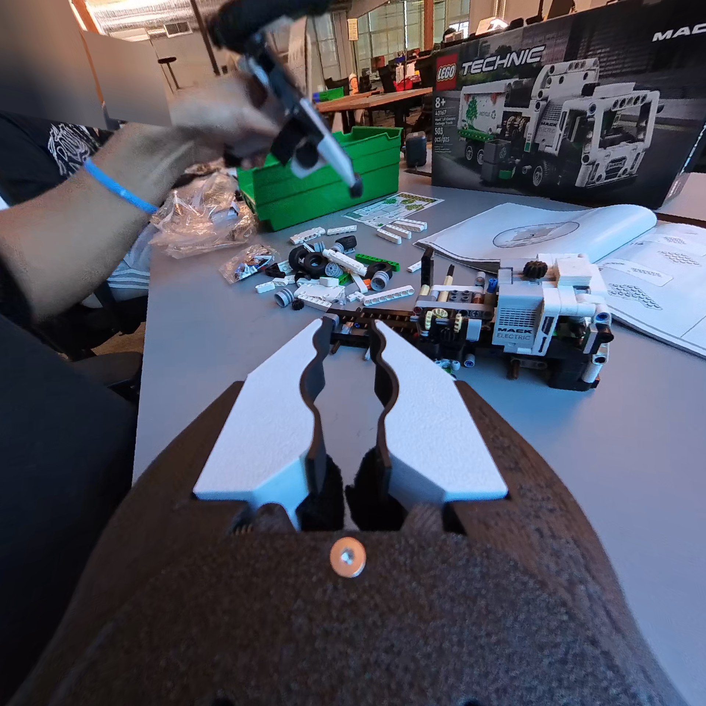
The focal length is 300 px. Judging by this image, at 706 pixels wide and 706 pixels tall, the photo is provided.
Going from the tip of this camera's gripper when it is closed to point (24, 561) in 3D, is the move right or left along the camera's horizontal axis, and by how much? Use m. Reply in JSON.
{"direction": "left", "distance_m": 0.169}

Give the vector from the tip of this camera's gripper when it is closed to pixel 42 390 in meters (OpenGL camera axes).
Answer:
(-0.214, -0.041, -0.052)

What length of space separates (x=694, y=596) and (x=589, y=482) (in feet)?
0.162

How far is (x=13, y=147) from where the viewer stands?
65.0 centimetres

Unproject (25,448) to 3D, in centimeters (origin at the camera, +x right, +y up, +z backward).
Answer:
(-19.5, -5.7, -17.6)

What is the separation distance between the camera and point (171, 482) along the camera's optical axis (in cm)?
6.5

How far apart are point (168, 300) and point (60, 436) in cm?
25.1

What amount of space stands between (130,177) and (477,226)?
0.422m

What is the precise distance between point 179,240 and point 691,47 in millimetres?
687

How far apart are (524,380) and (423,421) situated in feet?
0.549

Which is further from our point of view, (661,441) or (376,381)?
(661,441)

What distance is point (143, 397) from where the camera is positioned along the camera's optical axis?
267 millimetres

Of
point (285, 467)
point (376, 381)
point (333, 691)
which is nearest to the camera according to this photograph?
point (333, 691)

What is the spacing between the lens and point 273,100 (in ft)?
1.045

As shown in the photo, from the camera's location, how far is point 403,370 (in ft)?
0.327

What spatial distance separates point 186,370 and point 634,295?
0.401 metres

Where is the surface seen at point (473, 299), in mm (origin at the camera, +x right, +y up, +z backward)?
(88, 39, -216)

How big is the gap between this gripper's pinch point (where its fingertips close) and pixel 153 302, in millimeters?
382

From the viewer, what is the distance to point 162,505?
0.200ft

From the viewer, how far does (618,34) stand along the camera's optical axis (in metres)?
0.316

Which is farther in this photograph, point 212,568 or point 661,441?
point 661,441

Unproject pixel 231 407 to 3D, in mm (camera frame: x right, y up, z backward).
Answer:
(-35, -16, -85)

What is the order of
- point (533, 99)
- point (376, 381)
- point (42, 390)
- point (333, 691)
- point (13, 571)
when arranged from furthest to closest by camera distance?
point (533, 99) → point (42, 390) → point (13, 571) → point (376, 381) → point (333, 691)

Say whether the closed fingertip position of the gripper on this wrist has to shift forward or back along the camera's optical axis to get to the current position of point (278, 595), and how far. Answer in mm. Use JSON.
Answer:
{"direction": "back", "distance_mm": 107}

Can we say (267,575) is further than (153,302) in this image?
No

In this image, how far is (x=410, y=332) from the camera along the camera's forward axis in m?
0.250

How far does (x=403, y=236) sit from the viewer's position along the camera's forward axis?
0.429 meters
